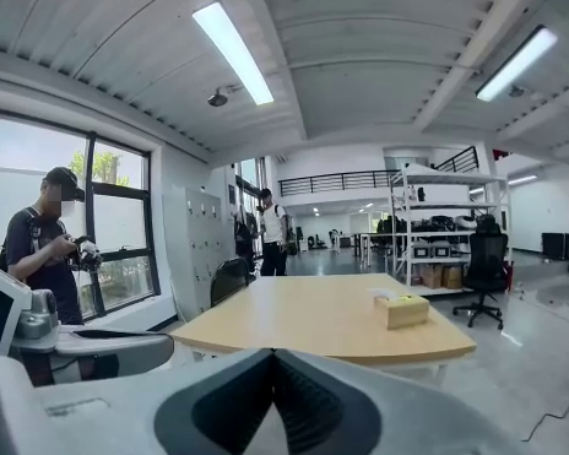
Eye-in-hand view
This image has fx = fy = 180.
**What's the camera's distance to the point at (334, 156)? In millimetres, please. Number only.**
4609

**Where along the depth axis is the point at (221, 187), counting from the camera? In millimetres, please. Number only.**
3577

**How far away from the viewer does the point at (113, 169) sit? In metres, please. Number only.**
1.772

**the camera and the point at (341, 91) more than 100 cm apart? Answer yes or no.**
Yes.

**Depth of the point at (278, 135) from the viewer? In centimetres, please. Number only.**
292.4

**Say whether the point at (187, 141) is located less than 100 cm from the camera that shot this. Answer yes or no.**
No.

